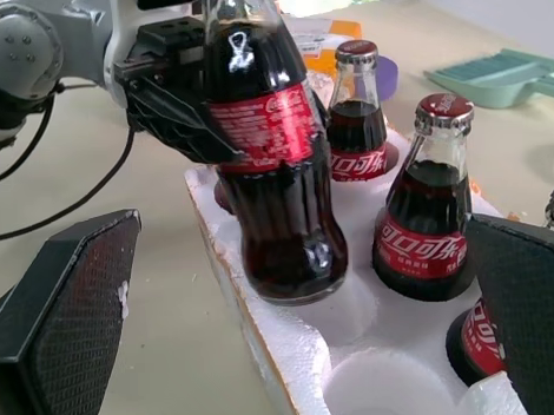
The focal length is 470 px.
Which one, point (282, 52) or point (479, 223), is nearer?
point (479, 223)

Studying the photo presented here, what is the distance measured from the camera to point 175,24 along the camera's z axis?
25.7 cm

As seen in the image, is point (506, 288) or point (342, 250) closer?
point (506, 288)

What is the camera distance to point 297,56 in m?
0.205

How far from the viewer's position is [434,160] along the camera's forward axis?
0.837 feet

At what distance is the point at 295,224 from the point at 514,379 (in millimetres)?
144

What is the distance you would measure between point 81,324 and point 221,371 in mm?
281

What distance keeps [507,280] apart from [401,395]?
0.179m

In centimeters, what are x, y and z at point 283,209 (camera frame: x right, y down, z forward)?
(0.3, 0.1, 22.0)

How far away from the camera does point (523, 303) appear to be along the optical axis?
0.278 feet

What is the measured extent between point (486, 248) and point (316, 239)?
5.48 inches

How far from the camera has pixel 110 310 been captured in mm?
81

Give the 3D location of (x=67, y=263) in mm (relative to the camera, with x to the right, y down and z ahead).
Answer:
(-31, 8, 68)

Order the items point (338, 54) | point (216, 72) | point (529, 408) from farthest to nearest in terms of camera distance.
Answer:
1. point (338, 54)
2. point (216, 72)
3. point (529, 408)

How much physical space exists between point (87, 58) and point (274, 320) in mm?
204

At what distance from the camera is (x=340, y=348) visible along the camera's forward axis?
266mm

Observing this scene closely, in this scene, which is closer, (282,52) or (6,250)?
(282,52)

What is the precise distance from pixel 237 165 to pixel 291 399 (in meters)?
0.109

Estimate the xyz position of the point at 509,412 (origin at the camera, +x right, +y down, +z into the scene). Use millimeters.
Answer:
(97, 86, 206)

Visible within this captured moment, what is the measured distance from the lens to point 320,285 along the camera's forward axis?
0.243m

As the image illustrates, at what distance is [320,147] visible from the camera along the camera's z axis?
0.714ft

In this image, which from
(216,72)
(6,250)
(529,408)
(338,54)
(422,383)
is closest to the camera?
(529,408)

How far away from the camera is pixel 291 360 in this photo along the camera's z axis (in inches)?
9.18
